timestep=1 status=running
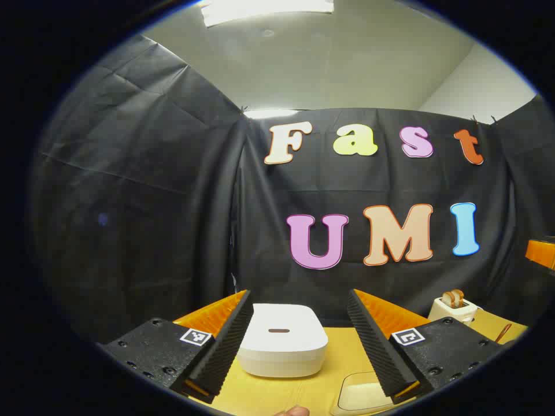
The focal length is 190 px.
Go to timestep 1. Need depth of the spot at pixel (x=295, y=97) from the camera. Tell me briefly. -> Somewhere near 164.3 centimeters.
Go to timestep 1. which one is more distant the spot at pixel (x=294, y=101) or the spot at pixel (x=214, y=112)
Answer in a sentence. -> The spot at pixel (x=294, y=101), it's more distant.
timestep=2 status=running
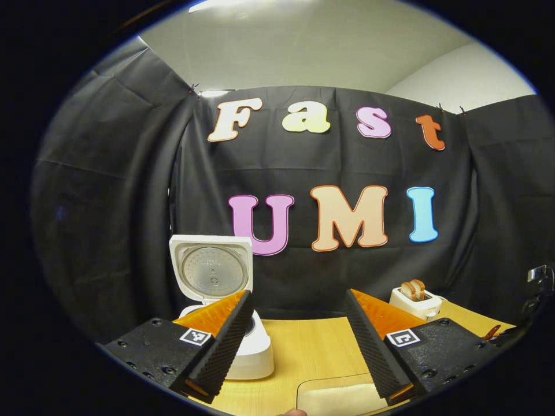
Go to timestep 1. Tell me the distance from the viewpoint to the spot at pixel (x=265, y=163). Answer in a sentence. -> Its depth is about 103.1 centimeters.
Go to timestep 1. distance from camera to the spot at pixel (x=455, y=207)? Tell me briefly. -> About 54.4 centimeters.
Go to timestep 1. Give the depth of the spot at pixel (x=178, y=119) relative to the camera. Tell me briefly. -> About 59.3 centimeters.
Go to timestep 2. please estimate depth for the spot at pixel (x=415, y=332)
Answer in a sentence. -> The camera is 5.2 centimeters from the spot at pixel (x=415, y=332).
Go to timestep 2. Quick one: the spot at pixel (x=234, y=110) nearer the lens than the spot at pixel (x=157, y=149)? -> no
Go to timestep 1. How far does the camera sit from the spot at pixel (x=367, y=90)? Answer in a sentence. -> I'd estimate 137.9 centimeters.
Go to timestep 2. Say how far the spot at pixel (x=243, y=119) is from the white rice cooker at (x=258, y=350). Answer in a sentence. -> It's about 104.7 centimeters.
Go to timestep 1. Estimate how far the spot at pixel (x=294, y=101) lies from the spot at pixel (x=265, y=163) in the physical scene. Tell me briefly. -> approx 116.9 centimeters
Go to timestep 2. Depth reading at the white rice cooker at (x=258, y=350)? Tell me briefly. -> 26.8 centimeters.
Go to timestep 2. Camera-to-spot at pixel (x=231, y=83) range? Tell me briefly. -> Close to 138.6 centimeters.
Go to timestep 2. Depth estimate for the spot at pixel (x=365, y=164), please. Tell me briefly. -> Around 69.6 centimeters.
